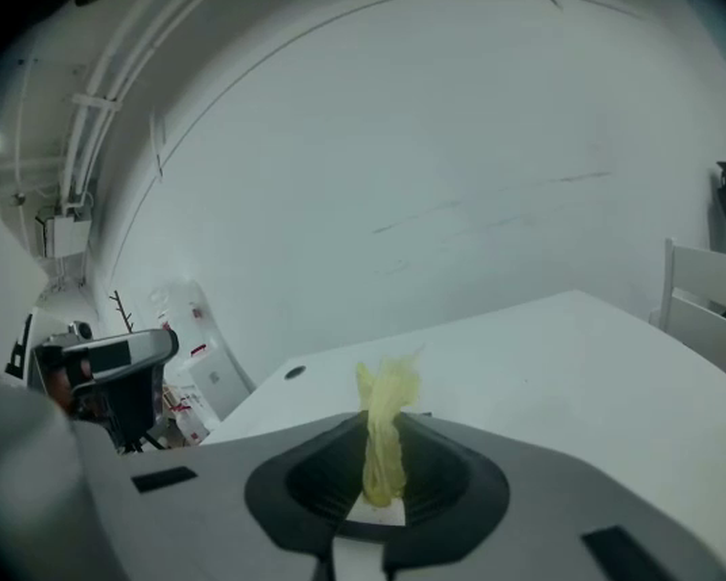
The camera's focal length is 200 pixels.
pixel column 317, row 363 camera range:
558 mm
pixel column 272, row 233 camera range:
876 mm
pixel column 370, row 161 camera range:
692 mm
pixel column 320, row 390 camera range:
405 mm
